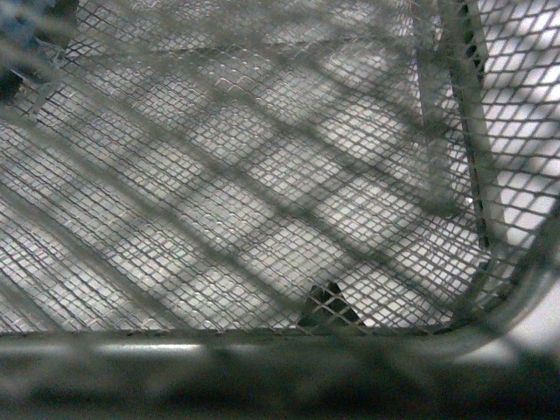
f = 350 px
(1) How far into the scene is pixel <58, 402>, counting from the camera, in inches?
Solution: Looks like 4.0 inches.
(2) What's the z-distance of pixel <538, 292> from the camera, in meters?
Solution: 0.100 meters, roughly.
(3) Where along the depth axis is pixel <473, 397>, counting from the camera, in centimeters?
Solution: Close to 8.3 centimeters.
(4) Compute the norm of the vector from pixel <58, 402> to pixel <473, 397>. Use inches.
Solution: Around 4.5 inches.
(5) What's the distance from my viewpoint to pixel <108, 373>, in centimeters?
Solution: Close to 10.1 centimeters.
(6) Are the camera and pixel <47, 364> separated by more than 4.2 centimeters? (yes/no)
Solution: Yes.
